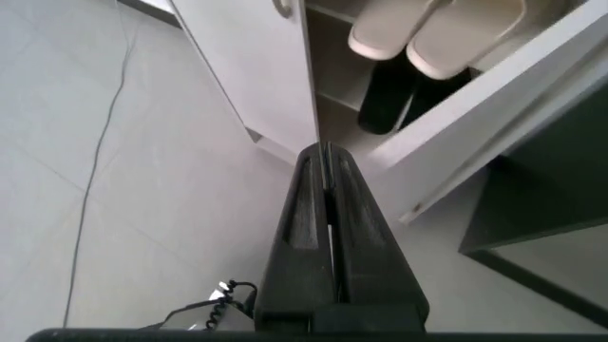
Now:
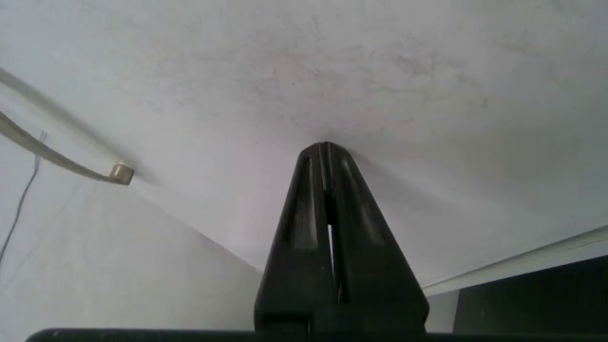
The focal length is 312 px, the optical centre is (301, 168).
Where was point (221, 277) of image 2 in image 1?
[275, 184]
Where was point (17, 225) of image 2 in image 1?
[110, 123]
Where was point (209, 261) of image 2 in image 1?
[266, 170]
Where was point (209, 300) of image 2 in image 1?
[263, 200]
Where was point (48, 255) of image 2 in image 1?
[135, 149]
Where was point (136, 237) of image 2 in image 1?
[206, 144]
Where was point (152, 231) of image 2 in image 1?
[220, 141]
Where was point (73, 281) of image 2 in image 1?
[155, 172]
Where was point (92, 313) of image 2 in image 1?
[170, 197]
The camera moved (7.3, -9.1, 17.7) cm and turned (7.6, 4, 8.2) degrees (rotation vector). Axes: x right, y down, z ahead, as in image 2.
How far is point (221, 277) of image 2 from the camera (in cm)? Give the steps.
In image 1: (275, 184)
Lens distortion: small
Corrected for the turn = (275, 184) rotated by (-7.6, -4, -8.2) degrees = (258, 231)
Disparity in y = 231 − 277 = -46 px
Pixels from centre = 231 − 168 = 63 px
Depth = (focal length × move down − pixels from centre × move ahead) ÷ disparity = (312 × (-9.1) − 63 × 17.7) ÷ (-46) = (-2839.2 − 1115.1) ÷ (-46) = -3954.3 ÷ (-46) = 86.0 cm
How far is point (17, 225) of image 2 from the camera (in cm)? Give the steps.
In image 1: (110, 123)
Lens distortion: small
Corrected for the turn = (110, 123) rotated by (-7.6, -4, -8.2) degrees = (78, 194)
Disparity in x = 78 − 17 = 61 px
Pixels from centre = 78 − 301 = -223 px
Depth = (focal length × move right − pixels from centre × move ahead) ÷ disparity = (312 × 7.3 − (-223) × 17.7) ÷ 61 = (2277.6 − (-3947.1)) ÷ 61 = 6224.7 ÷ 61 = 102.0 cm
